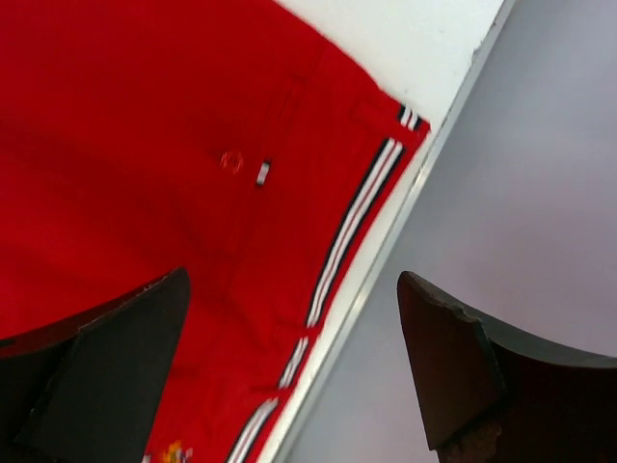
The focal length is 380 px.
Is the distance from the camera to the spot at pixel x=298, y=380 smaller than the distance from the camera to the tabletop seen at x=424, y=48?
No.
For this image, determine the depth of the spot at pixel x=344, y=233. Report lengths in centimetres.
Roughly 30cm.
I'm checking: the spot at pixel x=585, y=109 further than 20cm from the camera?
Yes.
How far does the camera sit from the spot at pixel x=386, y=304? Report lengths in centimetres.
The spot at pixel x=386, y=304 sits about 33cm away.
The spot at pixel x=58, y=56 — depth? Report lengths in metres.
Approximately 0.20m.
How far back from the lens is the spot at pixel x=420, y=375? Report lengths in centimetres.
12cm, roughly.
